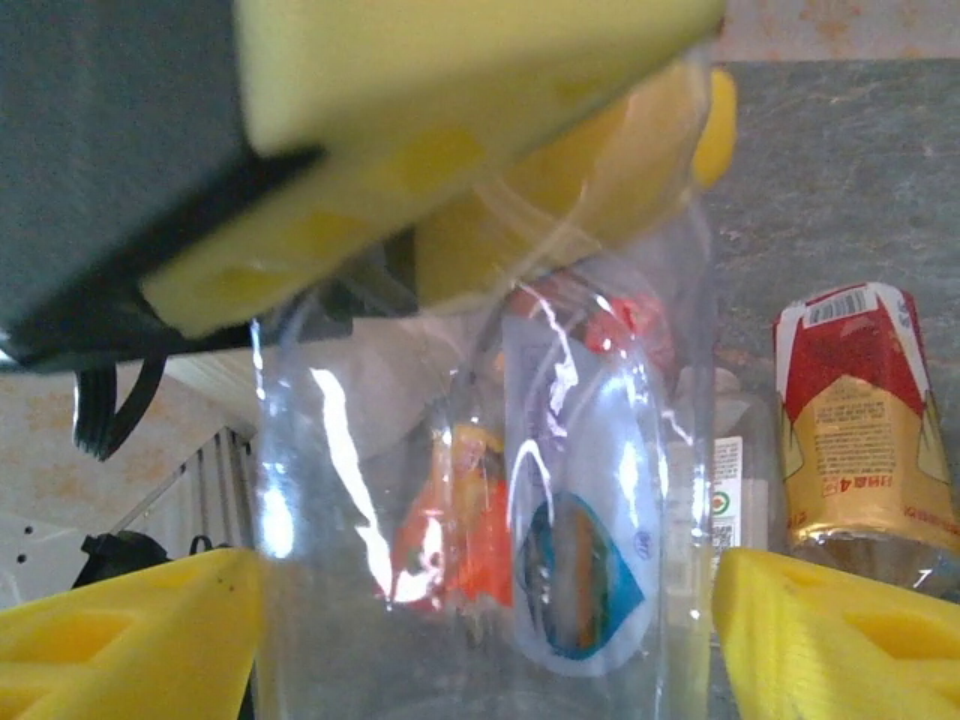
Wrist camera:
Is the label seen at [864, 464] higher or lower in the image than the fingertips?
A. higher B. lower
A.
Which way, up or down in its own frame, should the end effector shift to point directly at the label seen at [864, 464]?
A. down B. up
A.
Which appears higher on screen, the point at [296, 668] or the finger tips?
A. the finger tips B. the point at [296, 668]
A.
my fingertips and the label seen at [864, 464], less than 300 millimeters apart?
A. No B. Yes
B.
